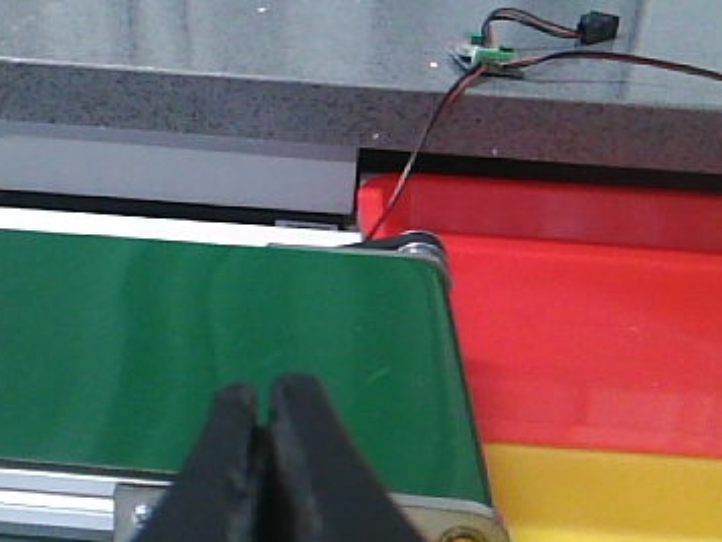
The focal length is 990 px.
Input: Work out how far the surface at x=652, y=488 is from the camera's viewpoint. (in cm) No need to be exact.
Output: The surface at x=652, y=488 sits about 40 cm away.
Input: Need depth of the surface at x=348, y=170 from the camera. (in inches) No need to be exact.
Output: The surface at x=348, y=170 sits about 24 in away.
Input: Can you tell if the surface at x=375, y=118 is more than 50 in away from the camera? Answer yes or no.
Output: no
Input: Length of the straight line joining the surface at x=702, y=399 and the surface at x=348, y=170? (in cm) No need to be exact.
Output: roughly 24 cm
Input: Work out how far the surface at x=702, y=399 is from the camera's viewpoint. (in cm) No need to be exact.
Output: Somewhere near 48 cm.
